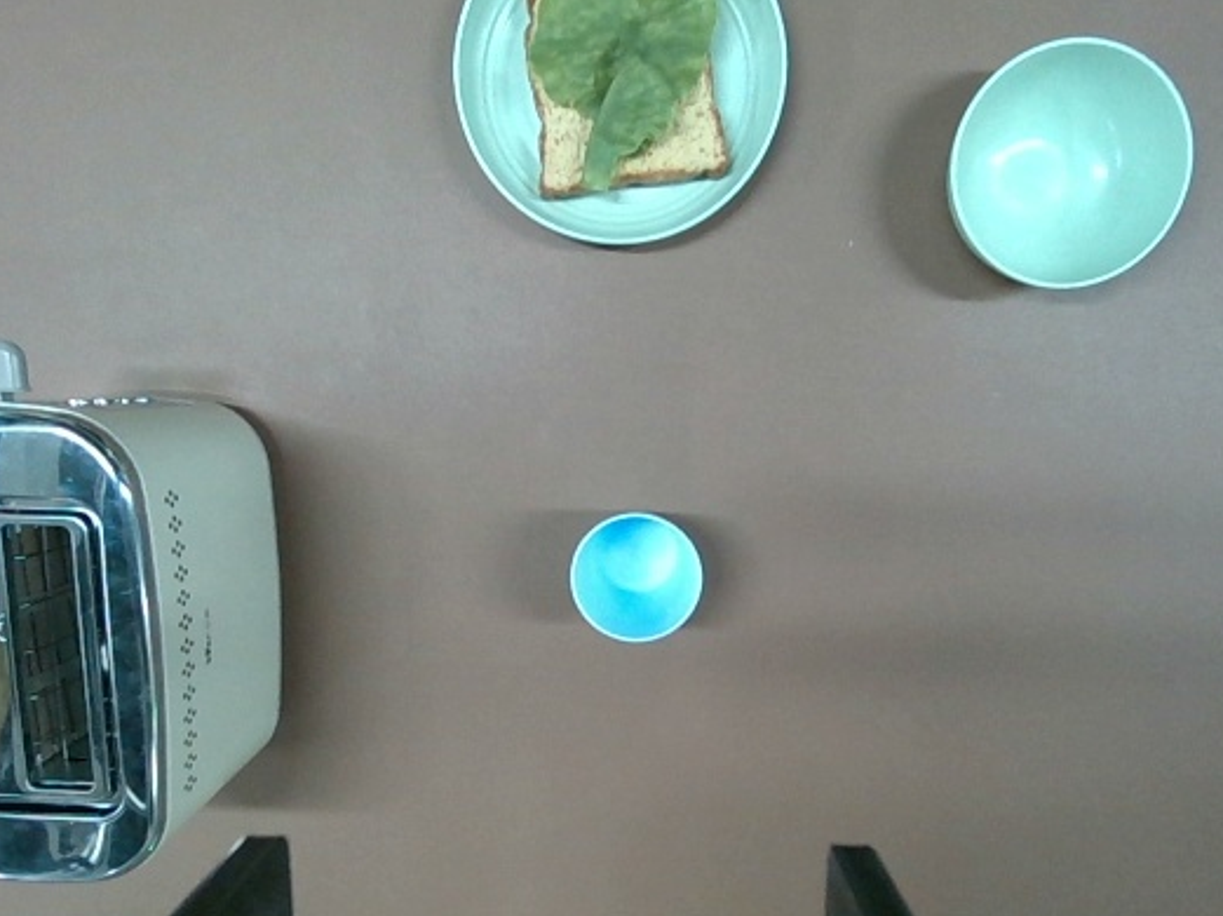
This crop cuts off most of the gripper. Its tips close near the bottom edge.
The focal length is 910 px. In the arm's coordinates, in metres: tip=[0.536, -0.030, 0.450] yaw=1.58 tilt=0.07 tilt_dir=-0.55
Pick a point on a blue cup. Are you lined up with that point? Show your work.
Blue cup: at (634, 574)
Going straight down, the gripper lands at: (626, 546)
Offset right in the image ≈ 0.006 m
Offset up in the image ≈ -0.018 m
Image right, in the arm's axes = (cos(yaw), sin(yaw)) = (cos(1.58), sin(1.58)) = (-0.009, 1.000)
Image up, in the arm's axes = (-sin(yaw), cos(yaw)) = (-1.000, -0.009)
Move = offset right × image right + offset up × image up = 0.006 × (-0.009, 1.000) + (-0.018) × (-1.000, -0.009) = (0.018, 0.006) m
Target = tip + move = (0.536, -0.030) + (0.018, 0.006) = (0.554, -0.024) m
Distance to move = √(0.018² + 0.006²) = 0.019 m
Lined up (within 0.02 m)? 0.019 < 0.02, so yes
